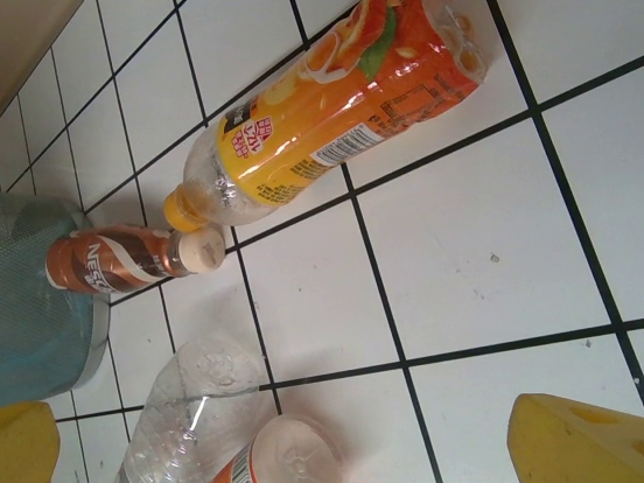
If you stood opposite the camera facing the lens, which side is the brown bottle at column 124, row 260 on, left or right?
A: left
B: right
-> B: right
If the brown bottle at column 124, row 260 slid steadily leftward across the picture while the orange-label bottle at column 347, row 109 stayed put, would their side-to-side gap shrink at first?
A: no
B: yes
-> A: no
